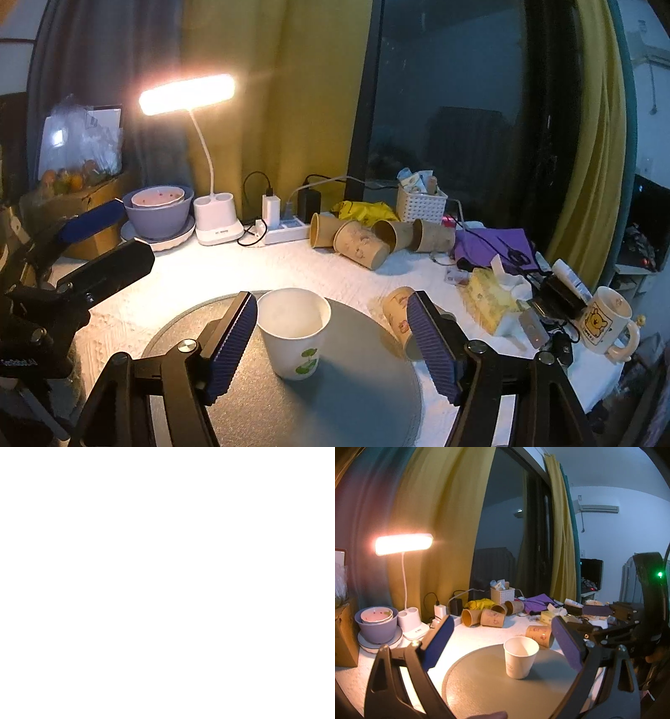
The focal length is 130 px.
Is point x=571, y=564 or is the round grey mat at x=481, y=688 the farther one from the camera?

Point x=571, y=564

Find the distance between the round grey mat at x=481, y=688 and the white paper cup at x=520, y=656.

0.109 m

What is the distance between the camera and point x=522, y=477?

1.152 m

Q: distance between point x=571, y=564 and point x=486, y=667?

1.242 m

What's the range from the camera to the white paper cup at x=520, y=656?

0.201 m

